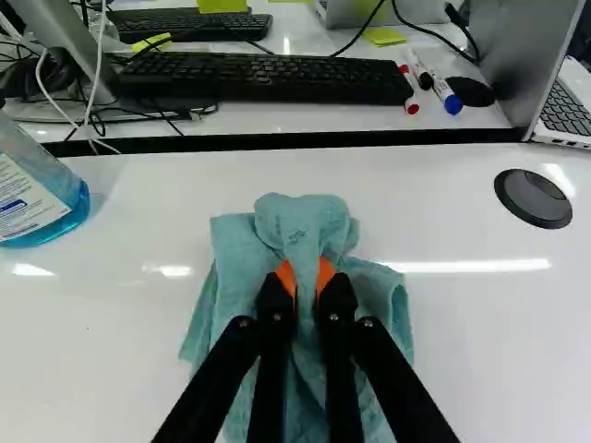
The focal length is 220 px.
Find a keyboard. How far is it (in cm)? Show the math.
Position in the image: (249, 77)
Edges: (119, 73), (407, 81)
Span in pixels = √((407 - 119)² + (81 - 73)²) = 288 px
Physical span ≈ 42.4 cm
Depth = focal length · physical span / span in pixels = 220 · 42.4 / 288 = 32.4 cm
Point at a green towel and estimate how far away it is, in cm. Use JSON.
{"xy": [300, 230], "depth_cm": 15.4}
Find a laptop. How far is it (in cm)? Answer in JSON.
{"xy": [335, 14], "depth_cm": 44.8}
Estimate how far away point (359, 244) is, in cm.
22.6
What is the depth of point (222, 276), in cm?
16.5
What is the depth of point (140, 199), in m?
0.25
